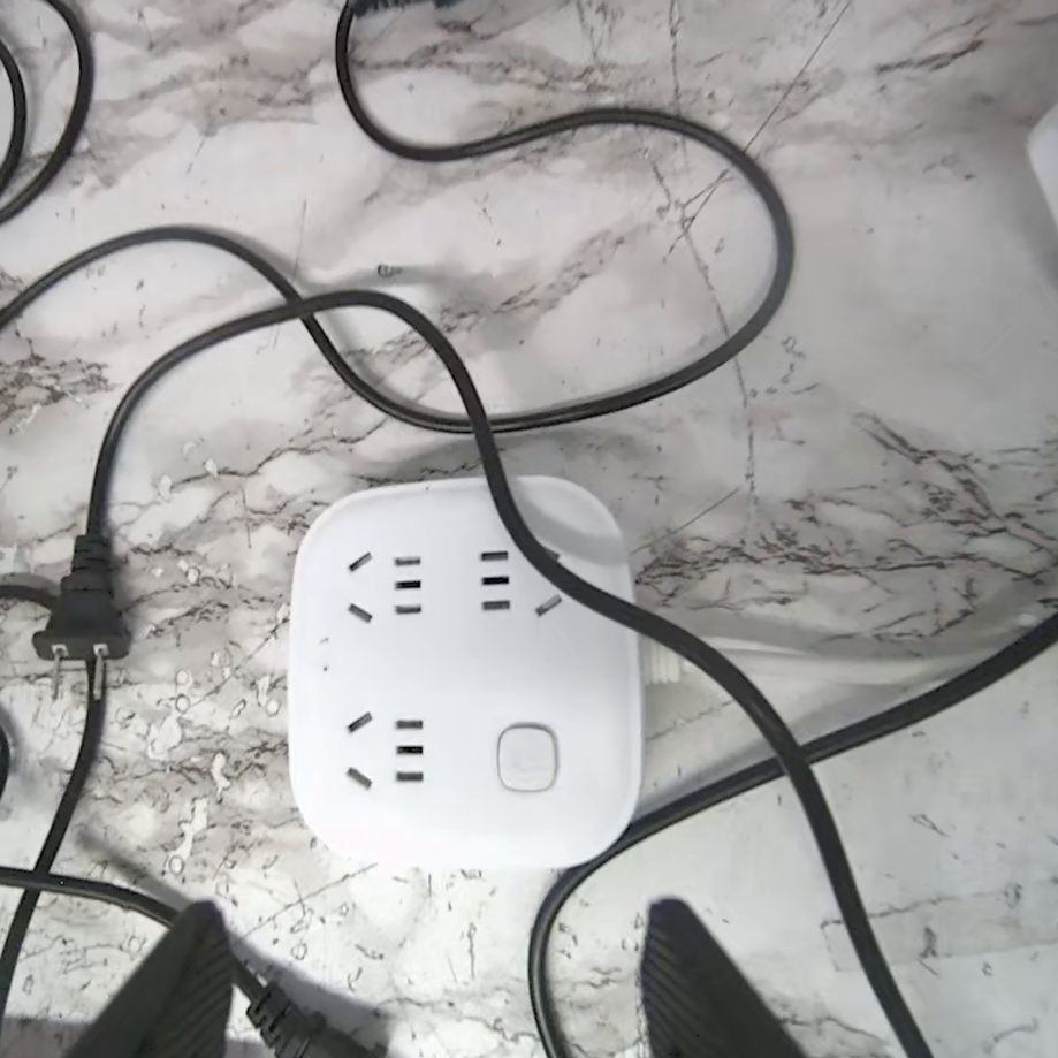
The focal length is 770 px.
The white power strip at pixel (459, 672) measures 10.1cm across.
